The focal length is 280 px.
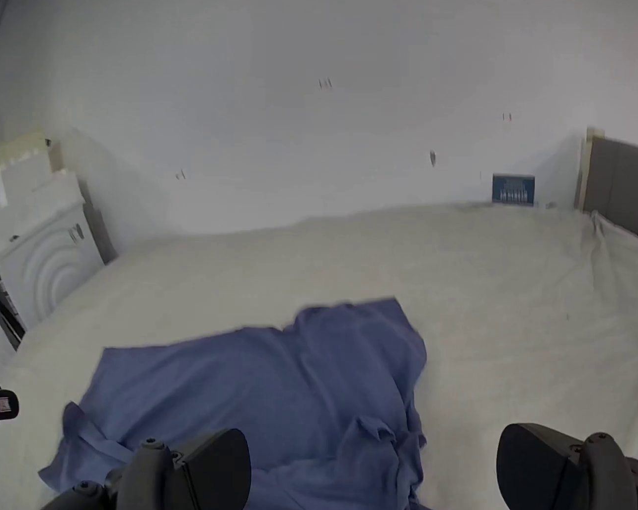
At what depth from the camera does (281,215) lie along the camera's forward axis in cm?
108.6

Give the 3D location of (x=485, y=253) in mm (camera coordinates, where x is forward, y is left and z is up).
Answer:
(552, -366, 14)

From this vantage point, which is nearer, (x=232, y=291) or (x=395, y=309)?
(x=395, y=309)

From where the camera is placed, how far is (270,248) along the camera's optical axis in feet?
2.65

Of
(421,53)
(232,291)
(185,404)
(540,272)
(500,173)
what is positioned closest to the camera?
(185,404)

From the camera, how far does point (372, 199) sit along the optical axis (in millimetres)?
993

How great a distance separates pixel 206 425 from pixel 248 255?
530mm

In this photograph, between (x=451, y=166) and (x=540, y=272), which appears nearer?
(x=540, y=272)

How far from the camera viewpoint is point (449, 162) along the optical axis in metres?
0.88

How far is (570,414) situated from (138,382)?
651 mm

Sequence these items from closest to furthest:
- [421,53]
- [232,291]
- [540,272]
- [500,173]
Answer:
[540,272] < [232,291] < [421,53] < [500,173]

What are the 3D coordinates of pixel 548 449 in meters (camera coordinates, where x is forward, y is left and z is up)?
(0.048, -0.065, -0.055)

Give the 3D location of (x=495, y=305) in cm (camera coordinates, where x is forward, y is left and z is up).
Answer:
(39.6, -29.0, -7.8)

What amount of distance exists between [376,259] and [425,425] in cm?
40.2

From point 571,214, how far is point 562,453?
977mm

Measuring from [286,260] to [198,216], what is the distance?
65.7 centimetres

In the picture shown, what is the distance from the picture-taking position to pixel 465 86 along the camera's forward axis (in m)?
0.75

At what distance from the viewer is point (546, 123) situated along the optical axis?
718 millimetres

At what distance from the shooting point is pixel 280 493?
0.715ft

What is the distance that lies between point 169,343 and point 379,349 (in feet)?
1.33

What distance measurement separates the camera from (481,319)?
378mm

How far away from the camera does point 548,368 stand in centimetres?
26.3

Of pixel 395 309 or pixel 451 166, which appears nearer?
pixel 395 309
